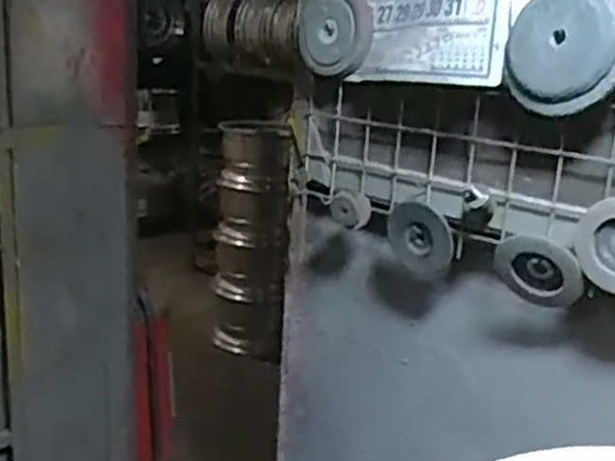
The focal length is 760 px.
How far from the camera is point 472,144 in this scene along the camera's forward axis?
86.6 cm

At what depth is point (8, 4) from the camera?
1.215m

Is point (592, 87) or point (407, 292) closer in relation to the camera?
point (592, 87)

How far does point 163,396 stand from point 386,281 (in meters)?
0.720

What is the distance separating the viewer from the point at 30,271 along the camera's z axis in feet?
4.558

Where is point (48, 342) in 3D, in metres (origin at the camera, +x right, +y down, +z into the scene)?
(-0.492, 0.213, 1.439)

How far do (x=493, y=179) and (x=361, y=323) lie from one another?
294 mm

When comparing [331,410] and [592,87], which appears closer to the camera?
[592,87]

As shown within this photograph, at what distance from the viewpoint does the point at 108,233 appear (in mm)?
1466

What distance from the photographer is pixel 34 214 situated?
1377mm

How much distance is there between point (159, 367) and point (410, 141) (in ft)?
2.713

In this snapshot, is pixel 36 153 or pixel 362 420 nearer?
pixel 362 420

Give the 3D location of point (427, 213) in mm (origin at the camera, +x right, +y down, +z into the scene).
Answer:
(143, -20, 914)

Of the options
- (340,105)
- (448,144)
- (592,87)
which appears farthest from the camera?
(340,105)

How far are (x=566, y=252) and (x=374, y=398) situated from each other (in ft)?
1.301

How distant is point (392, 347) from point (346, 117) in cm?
31.4

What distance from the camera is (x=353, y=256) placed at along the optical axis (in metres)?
1.081

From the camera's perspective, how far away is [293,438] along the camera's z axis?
3.839 ft

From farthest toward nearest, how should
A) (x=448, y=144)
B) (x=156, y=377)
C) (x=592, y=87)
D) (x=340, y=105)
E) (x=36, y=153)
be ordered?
(x=156, y=377), (x=36, y=153), (x=340, y=105), (x=448, y=144), (x=592, y=87)

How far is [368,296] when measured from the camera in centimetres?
102.9

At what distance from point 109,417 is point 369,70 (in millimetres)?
938

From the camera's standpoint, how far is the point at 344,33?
94.9 centimetres

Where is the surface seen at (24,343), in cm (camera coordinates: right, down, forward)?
(-52.7, 21.1, 140.9)
